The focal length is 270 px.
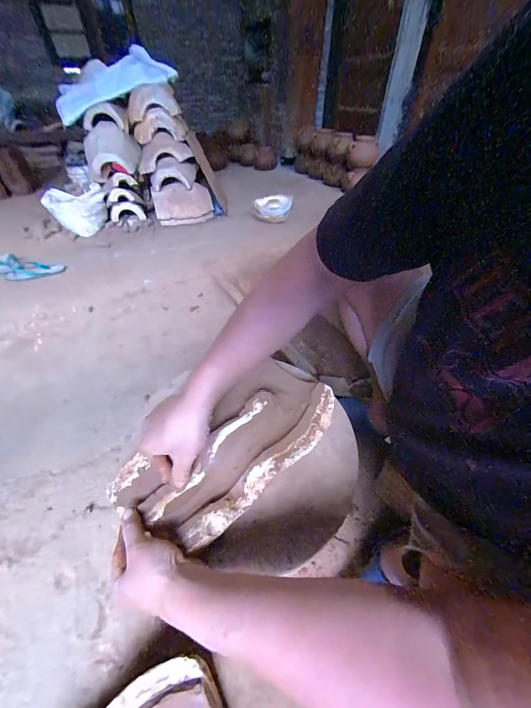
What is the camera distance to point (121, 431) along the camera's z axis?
0.813m

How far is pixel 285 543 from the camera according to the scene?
1.222ft

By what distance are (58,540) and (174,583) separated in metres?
0.548

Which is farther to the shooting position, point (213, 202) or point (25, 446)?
point (213, 202)

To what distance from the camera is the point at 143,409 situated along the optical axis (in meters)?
0.867

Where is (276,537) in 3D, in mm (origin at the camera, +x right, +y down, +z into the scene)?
(16, 255, 377)

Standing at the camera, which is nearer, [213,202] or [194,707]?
[194,707]

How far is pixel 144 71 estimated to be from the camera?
1.473 meters

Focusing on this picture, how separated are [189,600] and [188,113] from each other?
256.8 centimetres

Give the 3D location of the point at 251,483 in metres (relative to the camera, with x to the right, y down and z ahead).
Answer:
(-0.020, 0.181, 0.381)

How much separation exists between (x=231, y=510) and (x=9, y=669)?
1.845ft

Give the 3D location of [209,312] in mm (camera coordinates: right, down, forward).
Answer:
(-264, -197, 1276)

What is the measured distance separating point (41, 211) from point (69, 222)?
0.537ft

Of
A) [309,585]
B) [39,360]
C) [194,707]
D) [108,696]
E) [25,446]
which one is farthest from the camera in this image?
[39,360]

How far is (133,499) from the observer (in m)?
0.383

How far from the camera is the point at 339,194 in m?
2.454

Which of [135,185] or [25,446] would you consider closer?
[25,446]

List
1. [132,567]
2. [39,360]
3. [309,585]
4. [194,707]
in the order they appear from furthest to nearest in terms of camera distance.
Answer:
[39,360] > [194,707] > [132,567] > [309,585]

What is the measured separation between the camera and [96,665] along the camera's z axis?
1.575ft

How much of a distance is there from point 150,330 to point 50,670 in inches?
39.50

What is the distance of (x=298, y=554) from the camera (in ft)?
1.191

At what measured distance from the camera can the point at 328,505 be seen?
1.346 ft

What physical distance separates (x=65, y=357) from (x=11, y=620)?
2.674 ft
